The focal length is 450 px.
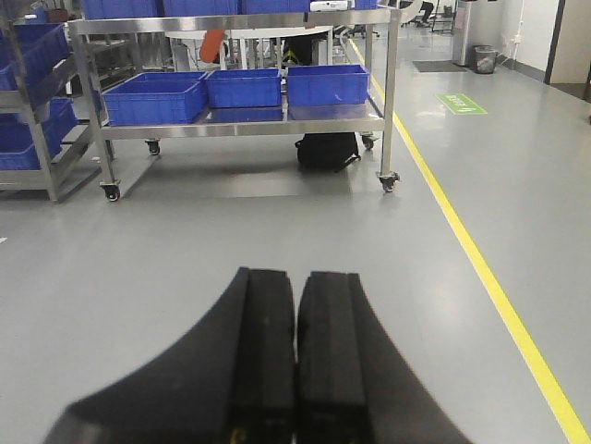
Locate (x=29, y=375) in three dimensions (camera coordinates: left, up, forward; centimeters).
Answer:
(73.6, -49.7, 132.3)

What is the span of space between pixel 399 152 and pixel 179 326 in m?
1.841

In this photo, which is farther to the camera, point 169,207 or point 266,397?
point 169,207

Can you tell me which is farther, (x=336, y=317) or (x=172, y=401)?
(x=336, y=317)

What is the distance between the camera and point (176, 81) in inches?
103.42

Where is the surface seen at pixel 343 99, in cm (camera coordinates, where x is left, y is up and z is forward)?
(-32.0, 55.9, 249.8)

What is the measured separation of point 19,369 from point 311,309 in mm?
1541

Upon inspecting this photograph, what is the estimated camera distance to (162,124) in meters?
2.275

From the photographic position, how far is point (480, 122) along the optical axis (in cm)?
328.6

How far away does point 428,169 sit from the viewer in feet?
8.392

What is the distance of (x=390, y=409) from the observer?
74 millimetres

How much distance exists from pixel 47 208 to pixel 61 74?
2.489 ft

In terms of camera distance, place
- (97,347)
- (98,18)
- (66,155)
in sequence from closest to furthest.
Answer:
(97,347) < (98,18) < (66,155)

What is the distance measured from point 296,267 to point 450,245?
0.630 metres

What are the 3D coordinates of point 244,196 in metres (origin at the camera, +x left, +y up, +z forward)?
(0.209, 0.027, 2.326)

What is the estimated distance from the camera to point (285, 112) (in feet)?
7.886

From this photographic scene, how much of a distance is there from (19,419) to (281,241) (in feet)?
3.506

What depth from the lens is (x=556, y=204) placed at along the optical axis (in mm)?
2133

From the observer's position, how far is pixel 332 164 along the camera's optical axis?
2.595 m

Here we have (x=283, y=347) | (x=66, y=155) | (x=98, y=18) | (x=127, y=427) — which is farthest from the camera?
(x=66, y=155)

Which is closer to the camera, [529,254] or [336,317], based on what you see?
[336,317]

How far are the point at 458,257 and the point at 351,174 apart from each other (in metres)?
0.905

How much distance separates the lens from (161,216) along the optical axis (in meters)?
2.171
